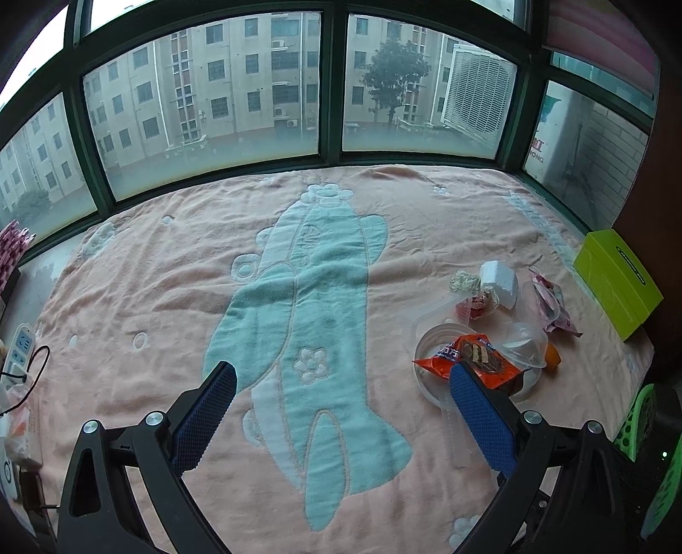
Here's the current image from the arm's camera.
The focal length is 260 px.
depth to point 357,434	21.1 cm
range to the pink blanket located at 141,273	32.8 cm
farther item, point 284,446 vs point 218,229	point 218,229
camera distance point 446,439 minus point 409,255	-16.8 cm
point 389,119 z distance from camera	55.9 cm
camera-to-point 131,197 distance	48.3 cm
